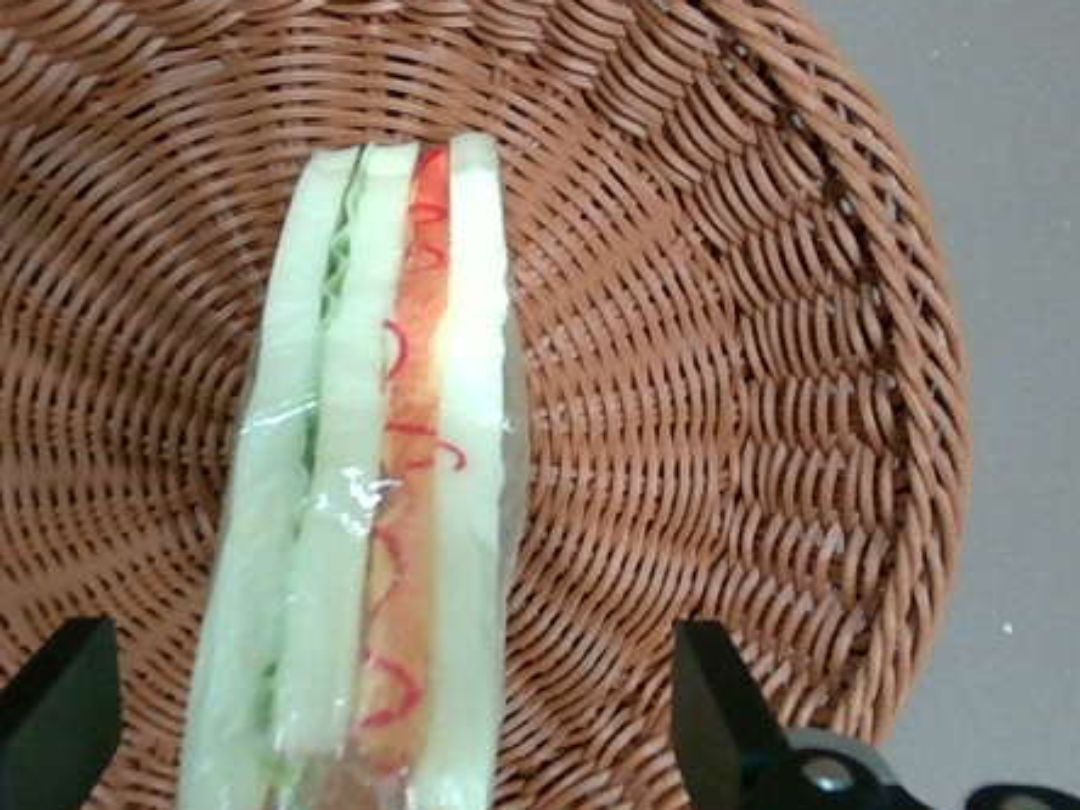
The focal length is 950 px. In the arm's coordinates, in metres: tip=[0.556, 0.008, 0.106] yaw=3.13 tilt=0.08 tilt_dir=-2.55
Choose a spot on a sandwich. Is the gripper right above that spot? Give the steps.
Sandwich: at (380, 512)
Spot straight below the gripper: (403, 633)
Offset right in the image ≈ -0.004 m
Offset up in the image ≈ 0.020 m
Image right, in the arm's axes = (cos(yaw), sin(yaw)) = (cos(3.13), sin(3.13)) = (-1.000, 0.012)
Image up, in the arm's axes = (-sin(yaw), cos(yaw)) = (-0.012, -1.000)
Move = offset right × image right + offset up × image up = -0.004 × (-1.000, 0.012) + 0.020 × (-0.012, -1.000) = (0.004, -0.020) m
Goal = tip + move = (0.556, 0.008) + (0.004, -0.020) = (0.560, -0.012) m
Length of the move = √(0.004² + (-0.020)²) = 0.02040 m
Lined up (within 0.02 m)? 0.02040 ≥ 0.02, so no
